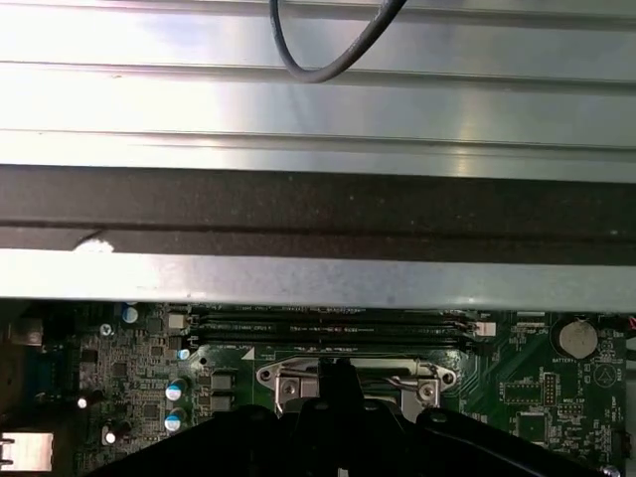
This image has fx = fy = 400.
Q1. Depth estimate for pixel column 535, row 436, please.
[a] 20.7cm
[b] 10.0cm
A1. a

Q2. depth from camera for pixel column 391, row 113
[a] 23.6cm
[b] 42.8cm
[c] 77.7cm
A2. a

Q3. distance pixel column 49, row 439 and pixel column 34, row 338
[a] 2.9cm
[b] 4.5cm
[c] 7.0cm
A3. b

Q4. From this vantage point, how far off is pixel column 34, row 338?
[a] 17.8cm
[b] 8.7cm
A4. a

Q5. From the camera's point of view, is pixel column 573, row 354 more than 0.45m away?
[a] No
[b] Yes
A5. a

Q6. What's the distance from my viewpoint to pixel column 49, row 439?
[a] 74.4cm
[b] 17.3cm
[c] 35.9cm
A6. b

